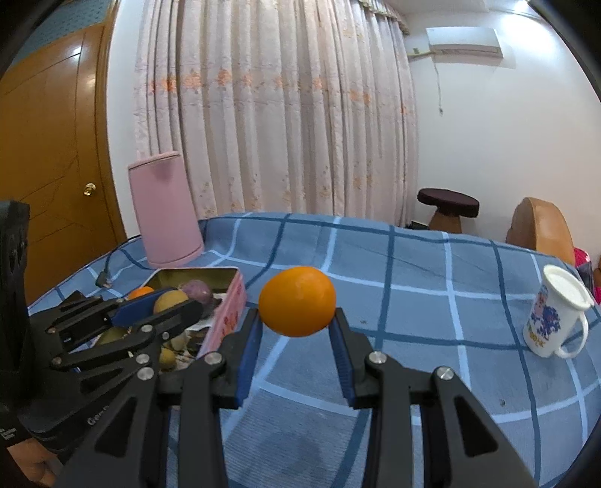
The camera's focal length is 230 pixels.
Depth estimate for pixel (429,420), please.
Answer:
Around 5.2 centimeters.
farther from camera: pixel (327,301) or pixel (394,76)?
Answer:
Pixel (394,76).
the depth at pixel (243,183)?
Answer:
Around 117.3 centimeters.
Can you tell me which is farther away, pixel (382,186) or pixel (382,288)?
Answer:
Pixel (382,186).
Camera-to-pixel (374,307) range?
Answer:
Around 29.1 centimeters.
